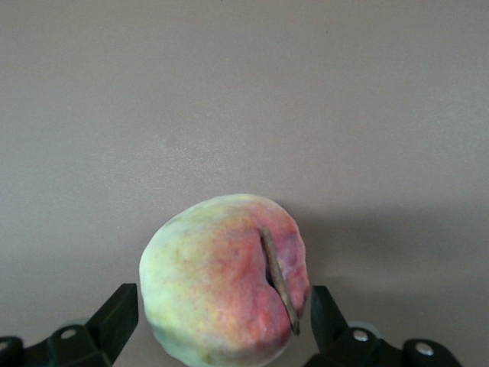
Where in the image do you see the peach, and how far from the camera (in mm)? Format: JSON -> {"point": [226, 284], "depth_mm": 106}
